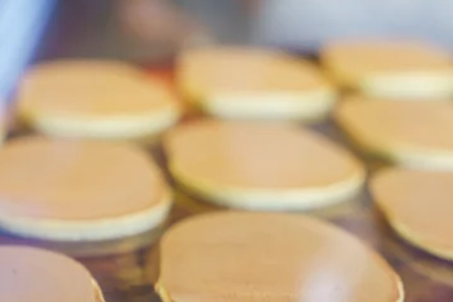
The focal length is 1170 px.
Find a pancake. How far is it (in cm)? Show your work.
Position in the image: (276, 281)
Edge pixels: (160, 263), (400, 301)
Apparent size = sqrt((400 - 160)**2 + (301 - 263)**2) = 243 px
Actual size ~ 9.5 cm
Distance = focal length * actual size / apparent size = 1170 * 9.5 / 243 = 45.7 cm
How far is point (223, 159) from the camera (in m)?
0.573
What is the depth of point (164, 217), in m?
0.529
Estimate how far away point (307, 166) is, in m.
0.574
